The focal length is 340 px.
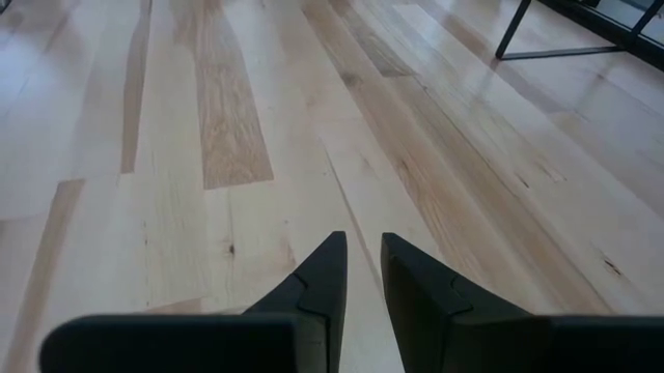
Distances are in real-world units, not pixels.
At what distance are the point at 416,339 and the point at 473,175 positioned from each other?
20.4 centimetres

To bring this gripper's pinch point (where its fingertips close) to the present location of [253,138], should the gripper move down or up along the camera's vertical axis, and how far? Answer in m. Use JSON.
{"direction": "up", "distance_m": 0.057}

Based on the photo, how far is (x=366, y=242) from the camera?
0.204m

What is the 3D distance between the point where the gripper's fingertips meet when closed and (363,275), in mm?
86

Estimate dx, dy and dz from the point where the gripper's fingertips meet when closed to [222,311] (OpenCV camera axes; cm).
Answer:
(-6.6, 4.4, 6.0)

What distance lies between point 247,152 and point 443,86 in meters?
0.212

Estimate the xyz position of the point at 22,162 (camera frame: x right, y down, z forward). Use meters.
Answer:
(-0.208, -0.017, 0.223)

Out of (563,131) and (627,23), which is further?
(627,23)

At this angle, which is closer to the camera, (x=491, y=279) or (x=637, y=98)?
(x=491, y=279)

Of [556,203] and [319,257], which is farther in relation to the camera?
[556,203]

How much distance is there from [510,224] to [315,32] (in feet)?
0.990

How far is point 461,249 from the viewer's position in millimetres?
207

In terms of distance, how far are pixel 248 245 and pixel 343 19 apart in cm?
34.8

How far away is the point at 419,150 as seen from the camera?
26.7cm

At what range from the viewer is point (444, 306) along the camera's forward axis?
0.061 m

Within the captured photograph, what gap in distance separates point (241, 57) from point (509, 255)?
0.975ft

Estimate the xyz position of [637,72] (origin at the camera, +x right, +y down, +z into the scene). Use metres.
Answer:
(0.374, -0.143, 0.409)

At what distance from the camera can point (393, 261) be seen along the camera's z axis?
0.291ft

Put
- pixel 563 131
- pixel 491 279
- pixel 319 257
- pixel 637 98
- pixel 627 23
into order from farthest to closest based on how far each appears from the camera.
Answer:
pixel 627 23, pixel 637 98, pixel 563 131, pixel 491 279, pixel 319 257

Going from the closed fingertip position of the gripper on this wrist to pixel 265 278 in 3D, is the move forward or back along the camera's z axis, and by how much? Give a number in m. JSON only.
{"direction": "forward", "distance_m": 0.074}

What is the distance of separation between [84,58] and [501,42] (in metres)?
0.439

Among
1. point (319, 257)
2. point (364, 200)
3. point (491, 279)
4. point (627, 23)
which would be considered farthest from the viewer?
point (627, 23)

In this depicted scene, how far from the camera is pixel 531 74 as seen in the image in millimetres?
377

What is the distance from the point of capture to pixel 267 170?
0.237m

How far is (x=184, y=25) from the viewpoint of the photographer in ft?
1.230

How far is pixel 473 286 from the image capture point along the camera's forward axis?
0.226 feet

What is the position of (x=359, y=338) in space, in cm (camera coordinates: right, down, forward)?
(1.3, 7.5, 16.6)
